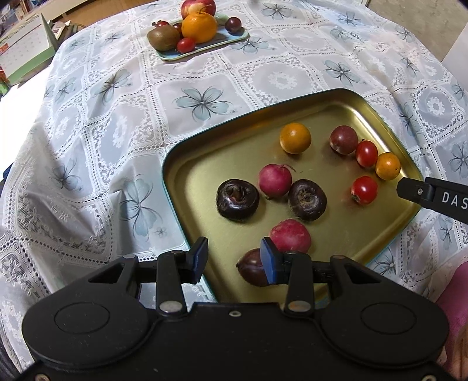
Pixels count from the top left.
For the small orange fruit at (294, 135), the width is 0.037 metres.
